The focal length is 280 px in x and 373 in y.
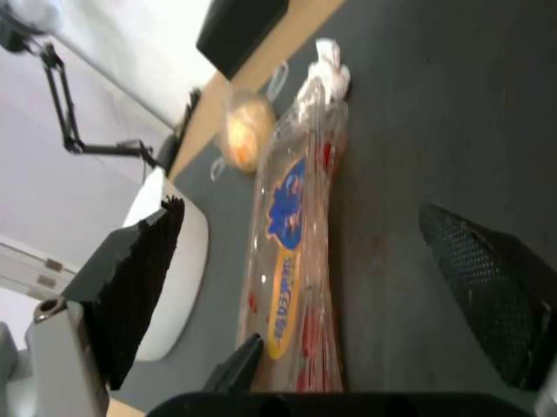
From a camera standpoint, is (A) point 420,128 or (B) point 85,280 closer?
(B) point 85,280

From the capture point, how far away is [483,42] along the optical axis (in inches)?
7.44

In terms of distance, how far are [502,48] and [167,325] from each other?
37.6 centimetres

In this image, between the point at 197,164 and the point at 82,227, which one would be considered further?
the point at 82,227

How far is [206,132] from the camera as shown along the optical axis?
2.133ft

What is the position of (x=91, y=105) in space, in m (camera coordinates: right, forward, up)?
(-0.622, 0.920, 0.261)

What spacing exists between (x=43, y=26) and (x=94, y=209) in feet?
1.926

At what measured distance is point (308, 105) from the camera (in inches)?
9.83

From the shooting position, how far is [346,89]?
0.900 feet

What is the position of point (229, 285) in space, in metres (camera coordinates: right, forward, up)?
(-0.058, 0.321, -0.063)

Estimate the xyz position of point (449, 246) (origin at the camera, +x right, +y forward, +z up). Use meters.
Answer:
(0.059, 0.098, -0.009)

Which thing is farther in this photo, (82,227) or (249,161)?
(82,227)

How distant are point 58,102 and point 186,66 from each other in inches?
13.20

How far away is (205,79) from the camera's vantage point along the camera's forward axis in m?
0.824

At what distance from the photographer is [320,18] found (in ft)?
1.269

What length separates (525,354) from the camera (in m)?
0.071

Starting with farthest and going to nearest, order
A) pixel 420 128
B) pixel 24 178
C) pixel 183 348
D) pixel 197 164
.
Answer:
pixel 24 178
pixel 197 164
pixel 183 348
pixel 420 128

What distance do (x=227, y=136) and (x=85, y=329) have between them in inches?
12.32

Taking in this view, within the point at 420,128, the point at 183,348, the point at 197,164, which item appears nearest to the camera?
the point at 420,128

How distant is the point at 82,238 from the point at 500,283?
3.950 ft

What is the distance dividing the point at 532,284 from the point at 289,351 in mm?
135

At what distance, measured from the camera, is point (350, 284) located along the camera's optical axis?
0.664 ft

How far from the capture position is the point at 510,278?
0.074 meters
